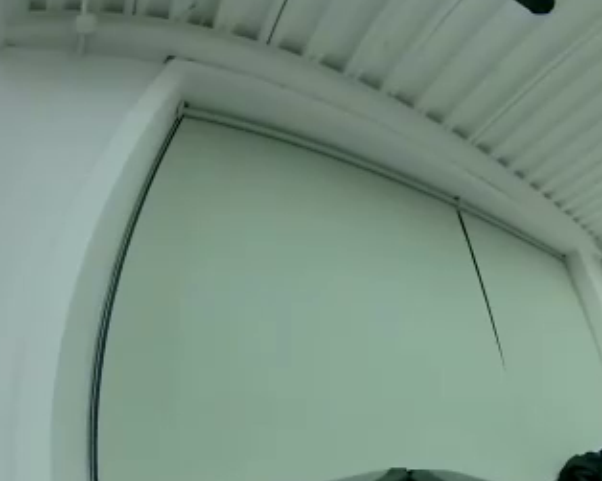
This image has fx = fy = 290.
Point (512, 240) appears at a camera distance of 77 in.
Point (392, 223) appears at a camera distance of 59 in.
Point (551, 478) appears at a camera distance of 31 in.
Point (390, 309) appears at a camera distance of 46 in.
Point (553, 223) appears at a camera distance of 80 in.
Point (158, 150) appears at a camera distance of 51 in.
